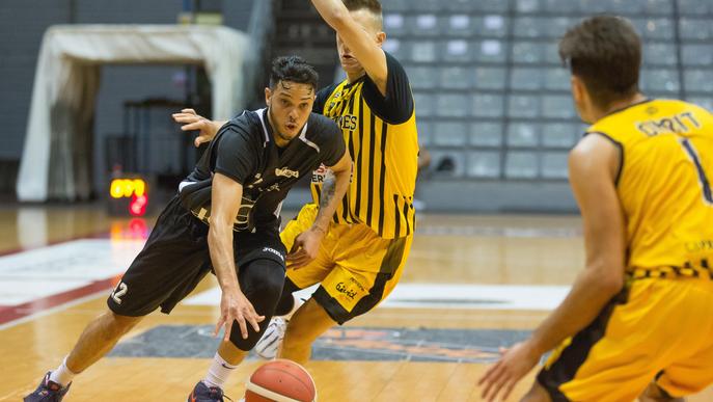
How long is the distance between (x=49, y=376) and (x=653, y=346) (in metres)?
4.09

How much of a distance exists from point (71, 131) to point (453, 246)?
1334cm

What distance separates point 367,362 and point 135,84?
31.7 meters

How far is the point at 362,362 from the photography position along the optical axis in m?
11.2

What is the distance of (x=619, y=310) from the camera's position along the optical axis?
5.22m

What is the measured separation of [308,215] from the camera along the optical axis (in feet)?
31.1

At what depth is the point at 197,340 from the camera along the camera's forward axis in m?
12.4

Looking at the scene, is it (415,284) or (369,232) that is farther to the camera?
(415,284)

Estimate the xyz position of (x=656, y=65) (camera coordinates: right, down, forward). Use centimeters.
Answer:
(539, -242, 3525)

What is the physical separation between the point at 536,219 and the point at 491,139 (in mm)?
3944

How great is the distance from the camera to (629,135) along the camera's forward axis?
525cm

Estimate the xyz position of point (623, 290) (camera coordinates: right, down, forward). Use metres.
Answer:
(0.72, 0.24, 5.26)

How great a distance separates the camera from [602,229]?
16.8 feet

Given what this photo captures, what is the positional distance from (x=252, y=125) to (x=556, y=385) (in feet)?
9.75

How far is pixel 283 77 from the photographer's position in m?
7.74

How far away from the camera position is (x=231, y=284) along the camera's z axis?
7.07 metres

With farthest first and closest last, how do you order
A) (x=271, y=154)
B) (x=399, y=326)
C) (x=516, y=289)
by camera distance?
(x=516, y=289) → (x=399, y=326) → (x=271, y=154)

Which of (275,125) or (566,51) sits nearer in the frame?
(566,51)

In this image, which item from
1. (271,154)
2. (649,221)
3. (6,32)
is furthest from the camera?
(6,32)

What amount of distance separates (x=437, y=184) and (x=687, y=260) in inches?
1099

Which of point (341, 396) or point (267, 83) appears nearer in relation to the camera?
point (341, 396)

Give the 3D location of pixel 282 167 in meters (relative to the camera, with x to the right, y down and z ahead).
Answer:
(-0.31, -0.14, 8.16)

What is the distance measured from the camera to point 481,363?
11145 millimetres
